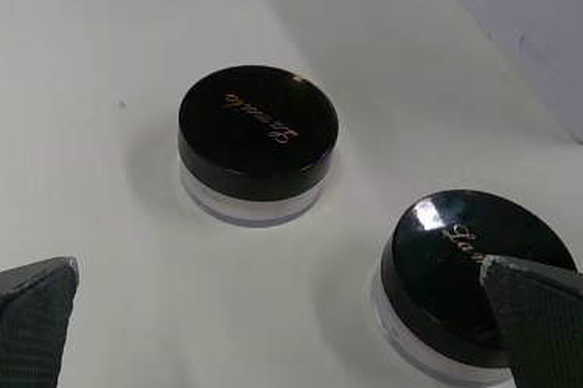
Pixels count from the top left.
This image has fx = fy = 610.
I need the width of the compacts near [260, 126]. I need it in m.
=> Approximately 0.050 meters.
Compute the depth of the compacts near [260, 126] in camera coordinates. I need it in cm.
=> Approximately 19.7 centimeters.
